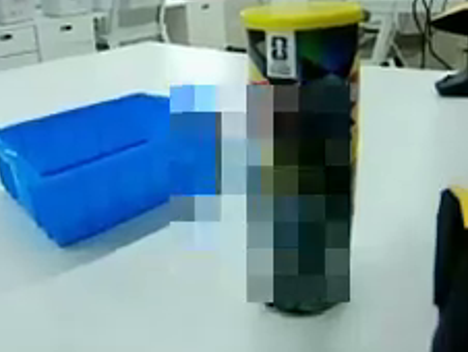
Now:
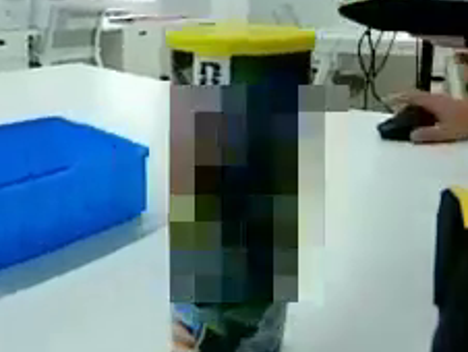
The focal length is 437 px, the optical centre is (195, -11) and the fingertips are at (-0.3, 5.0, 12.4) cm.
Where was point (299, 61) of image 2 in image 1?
[350, 32]
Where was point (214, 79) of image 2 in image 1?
[283, 51]
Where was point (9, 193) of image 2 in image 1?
[87, 170]
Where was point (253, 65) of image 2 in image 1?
[312, 37]
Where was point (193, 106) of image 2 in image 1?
[265, 76]
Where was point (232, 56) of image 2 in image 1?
[295, 31]
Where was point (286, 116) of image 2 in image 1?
[342, 77]
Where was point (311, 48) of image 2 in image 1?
[361, 18]
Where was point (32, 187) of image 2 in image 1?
[110, 162]
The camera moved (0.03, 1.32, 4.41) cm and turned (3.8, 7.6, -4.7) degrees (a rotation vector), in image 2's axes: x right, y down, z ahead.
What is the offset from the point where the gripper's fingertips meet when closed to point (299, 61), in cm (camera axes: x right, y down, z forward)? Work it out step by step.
Match in image 1: (350, 32)
Lens distortion: too large to triangulate
Depth ≈ 17.0 cm
Right of the camera ≈ 4.2 cm
Down from the camera ≈ 2.9 cm
From the fingertips = (right, down, depth) - fingertips = (4.2, 2.9, 17.0) - (-0.3, 5.0, 12.4) = (4.5, -2.1, 4.6) cm
Between the fingers? no
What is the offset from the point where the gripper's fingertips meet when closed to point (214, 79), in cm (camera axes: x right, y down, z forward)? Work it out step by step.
Match in image 1: (283, 51)
Lens distortion: small
Corrected for the turn = (283, 51) rotated by (-3.8, -7.6, 4.7) degrees = (218, 84)
Shift in y = 84 - 79 = 5 px, too small to triangulate
Depth ≈ 16.4 cm
Right of the camera = (x - centre x) · depth / focal length = (214 - 195) · 16.4 / 437 = 0.7 cm
Down from the camera = (y - centre y) · depth / focal length = (79 - (-11)) · 16.4 / 437 = 3.4 cm
From the fingertips = (right, down, depth) - fingertips = (0.7, 3.4, 16.4) - (-0.3, 5.0, 12.4) = (1.0, -1.6, 4.0) cm
Between the fingers? no
